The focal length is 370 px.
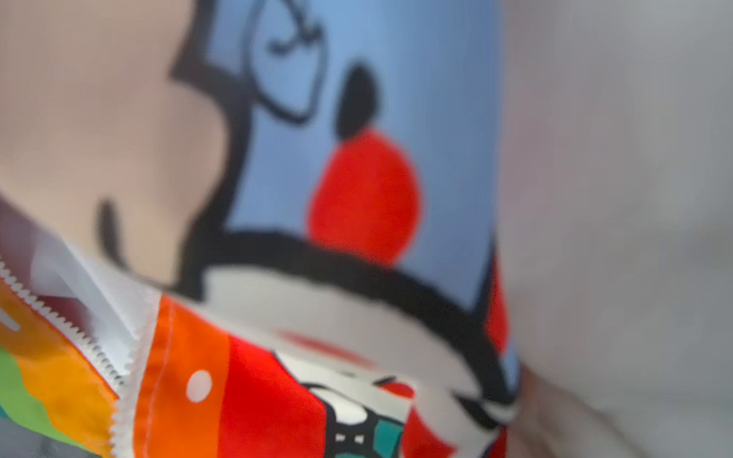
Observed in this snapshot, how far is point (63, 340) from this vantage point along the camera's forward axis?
0.185 m

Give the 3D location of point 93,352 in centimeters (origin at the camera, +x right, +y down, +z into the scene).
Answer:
(-12.0, 5.2, 18.4)

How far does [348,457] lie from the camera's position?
121mm

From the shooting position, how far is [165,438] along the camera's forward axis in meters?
0.130

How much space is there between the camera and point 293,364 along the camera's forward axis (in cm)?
12.1

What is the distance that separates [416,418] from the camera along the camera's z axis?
86 millimetres

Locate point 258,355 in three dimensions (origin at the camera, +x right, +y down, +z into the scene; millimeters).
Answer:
(-34, 39, 128)

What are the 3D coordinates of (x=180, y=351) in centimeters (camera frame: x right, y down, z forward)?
(-5.9, 3.8, 13.0)

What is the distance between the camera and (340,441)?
0.399ft

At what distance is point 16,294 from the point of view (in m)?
0.182

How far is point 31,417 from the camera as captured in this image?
209 mm

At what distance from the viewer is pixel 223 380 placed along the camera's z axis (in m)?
0.129
